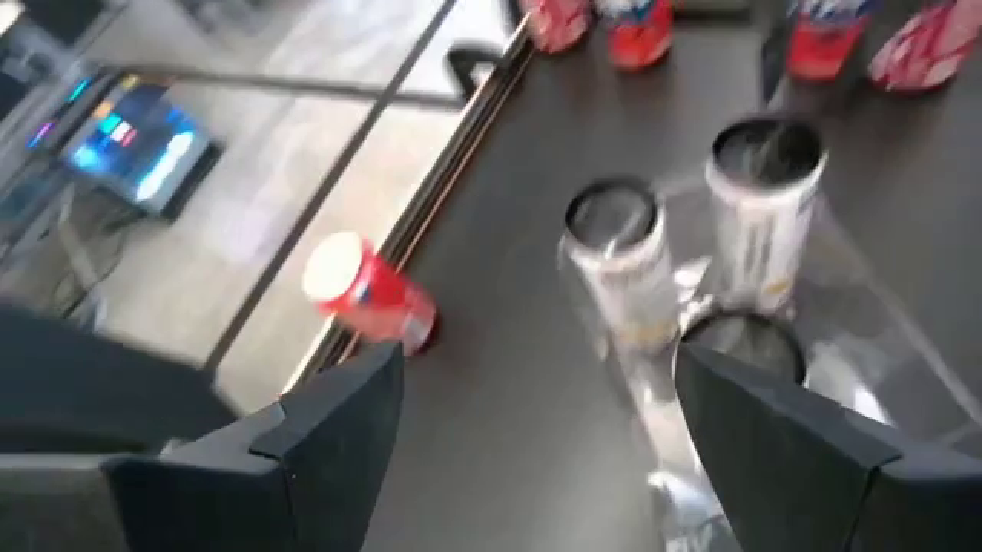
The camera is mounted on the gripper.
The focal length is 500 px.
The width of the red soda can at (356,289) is 5.9 cm.
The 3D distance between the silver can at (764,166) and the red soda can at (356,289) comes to 28.7 cm.
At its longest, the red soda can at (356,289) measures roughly 13.2 cm.
